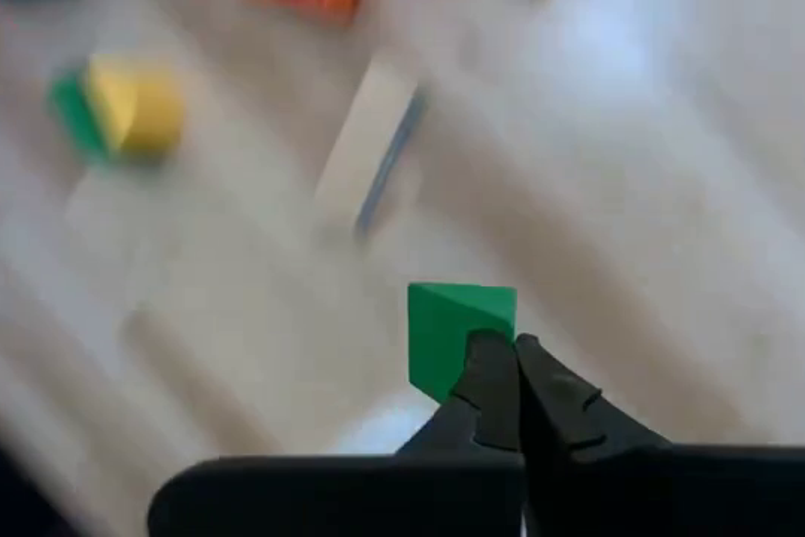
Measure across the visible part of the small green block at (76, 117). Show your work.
Actual size ≈ 4.2 cm
Edge pixels: (61, 73), (91, 159)
Apparent size = √((91 - 61)² + (159 - 73)²) = 91 px
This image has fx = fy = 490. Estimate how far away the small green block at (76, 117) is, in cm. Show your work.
Distance from the camera = focal length × actual size / apparent size = 490 × 4.2 / 91 = 22.6 cm
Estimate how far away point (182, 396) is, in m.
0.306
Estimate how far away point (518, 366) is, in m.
0.089
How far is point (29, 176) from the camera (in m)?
0.294
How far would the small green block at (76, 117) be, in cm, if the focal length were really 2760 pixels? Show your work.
Distance from the camera = focal length × actual size / apparent size = 2760 × 4.2 / 91 = 127.4 cm
